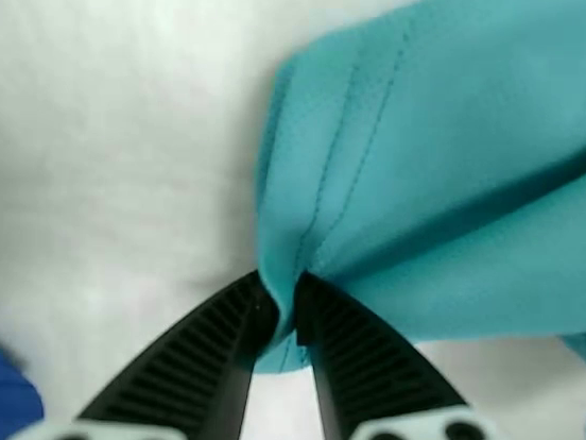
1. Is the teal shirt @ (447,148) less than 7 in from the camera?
Yes
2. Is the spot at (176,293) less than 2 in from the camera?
No
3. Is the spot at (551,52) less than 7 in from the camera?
Yes
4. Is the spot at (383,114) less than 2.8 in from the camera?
No
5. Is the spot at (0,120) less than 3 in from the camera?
No
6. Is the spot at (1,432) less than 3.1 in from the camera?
No
